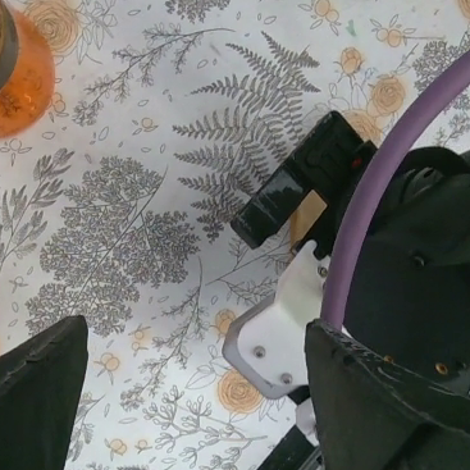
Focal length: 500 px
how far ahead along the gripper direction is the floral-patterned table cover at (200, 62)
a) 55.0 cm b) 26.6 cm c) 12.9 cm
b) 26.6 cm

